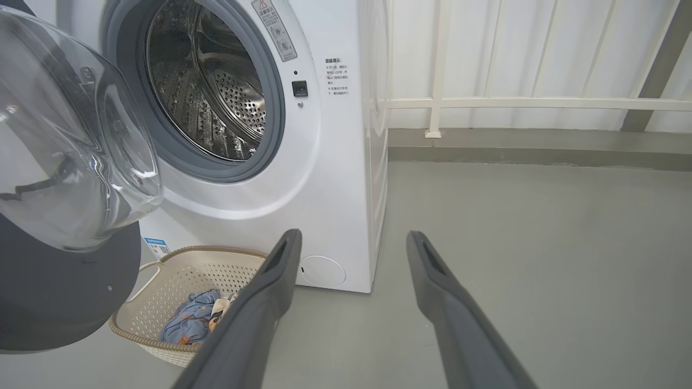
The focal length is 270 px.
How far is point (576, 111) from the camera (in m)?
1.07
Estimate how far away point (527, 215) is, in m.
0.80
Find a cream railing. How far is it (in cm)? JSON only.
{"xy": [540, 102], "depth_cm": 100.2}
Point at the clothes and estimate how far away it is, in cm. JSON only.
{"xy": [187, 327], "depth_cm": 50.1}
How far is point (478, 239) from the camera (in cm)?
73.3
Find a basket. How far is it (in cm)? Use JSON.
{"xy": [199, 270], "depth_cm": 62.1}
